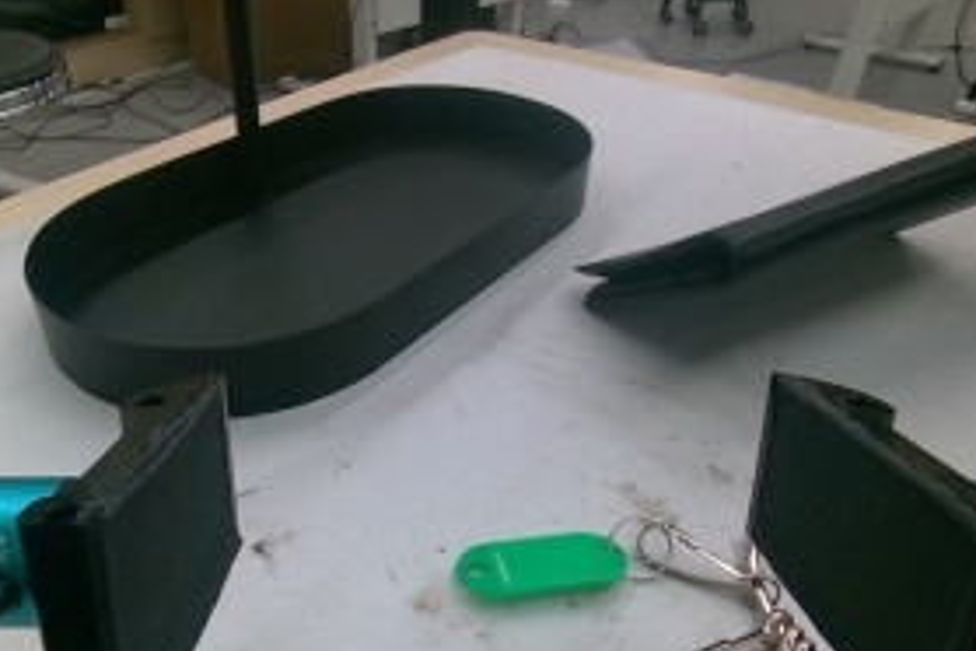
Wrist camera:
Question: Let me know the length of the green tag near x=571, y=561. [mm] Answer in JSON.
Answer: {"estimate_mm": 46}

